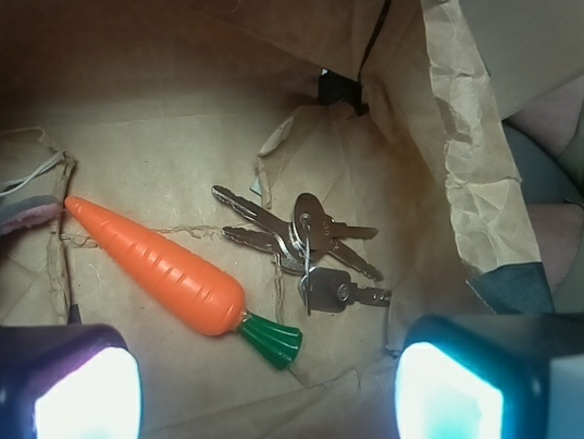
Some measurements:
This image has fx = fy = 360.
Point (245,240) appears at a camera distance of 18.3 cm.
Point (269,88) appears at a camera distance of 20.4 cm.
Point (281,3) appears at a camera distance of 12.7 cm.
Point (185,0) appears at a camera distance of 14.2 cm.
